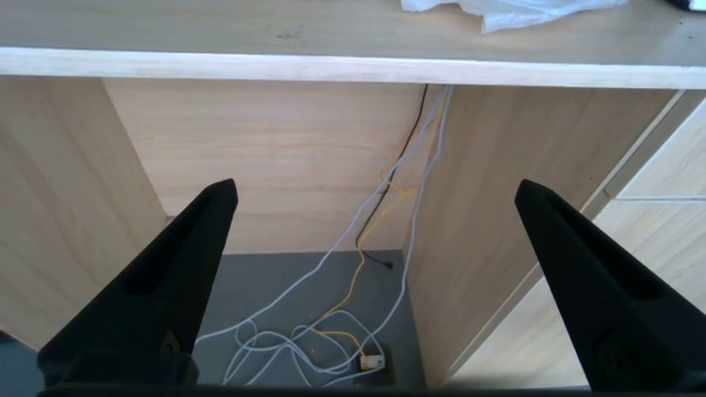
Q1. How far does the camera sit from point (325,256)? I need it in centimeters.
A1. 119.8 cm

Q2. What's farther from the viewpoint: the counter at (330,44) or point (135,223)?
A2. point (135,223)

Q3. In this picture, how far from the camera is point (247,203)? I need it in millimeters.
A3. 1024 mm

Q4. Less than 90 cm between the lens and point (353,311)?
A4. no

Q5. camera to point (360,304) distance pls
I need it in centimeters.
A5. 110.8 cm

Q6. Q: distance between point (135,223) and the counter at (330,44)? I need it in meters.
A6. 0.797 m

